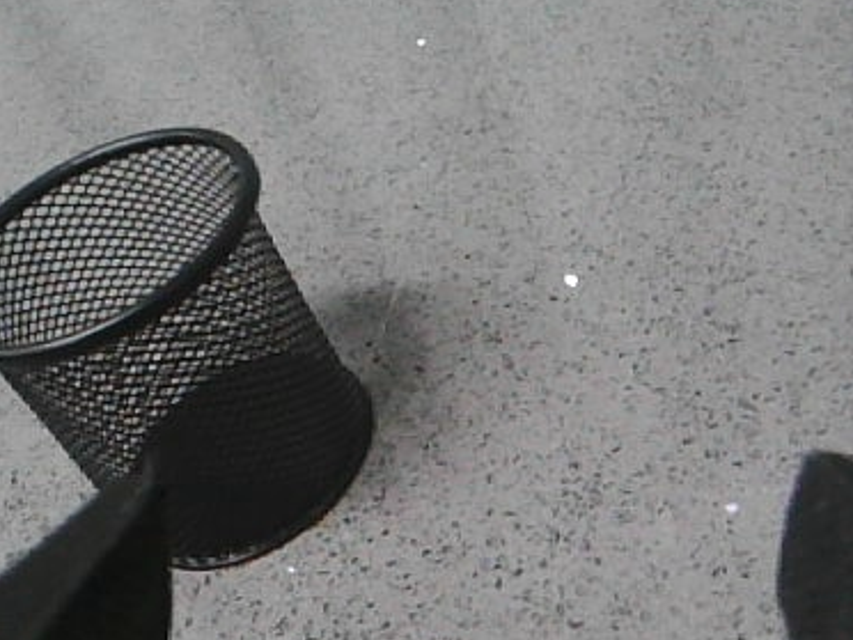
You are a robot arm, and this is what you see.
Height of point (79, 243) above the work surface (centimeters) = 7.4
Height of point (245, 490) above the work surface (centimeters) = 2.1
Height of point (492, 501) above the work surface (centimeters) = 0.0
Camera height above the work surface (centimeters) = 24.5
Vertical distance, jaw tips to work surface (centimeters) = 14.9
